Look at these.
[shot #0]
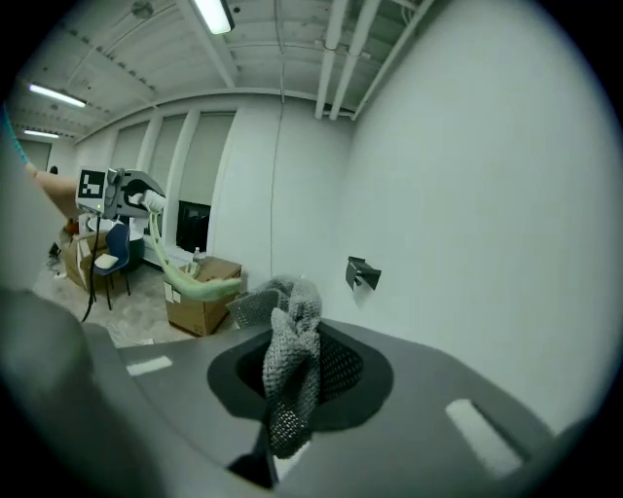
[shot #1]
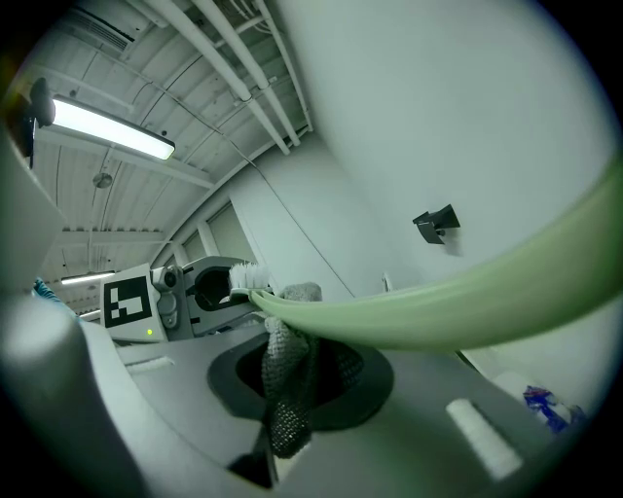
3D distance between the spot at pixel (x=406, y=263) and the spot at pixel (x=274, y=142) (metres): 2.06
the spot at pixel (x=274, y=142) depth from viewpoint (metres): 1.64
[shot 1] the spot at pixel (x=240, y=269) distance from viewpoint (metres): 0.17
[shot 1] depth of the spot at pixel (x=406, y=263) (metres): 1.20
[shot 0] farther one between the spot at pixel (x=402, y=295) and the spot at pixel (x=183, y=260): spot at pixel (x=183, y=260)
